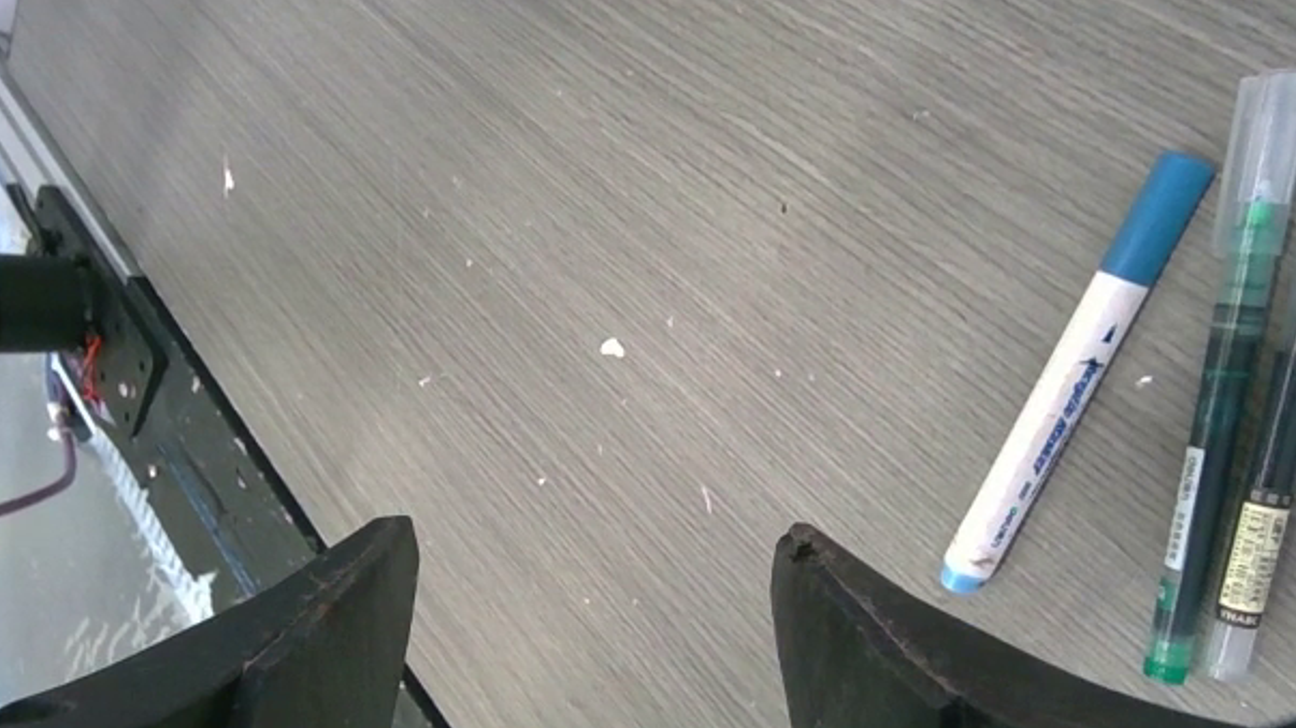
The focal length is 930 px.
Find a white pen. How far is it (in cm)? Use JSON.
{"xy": [1176, 185], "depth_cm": 21.5}
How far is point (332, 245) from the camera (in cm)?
44.2
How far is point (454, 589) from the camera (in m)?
0.405
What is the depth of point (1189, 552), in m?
0.218
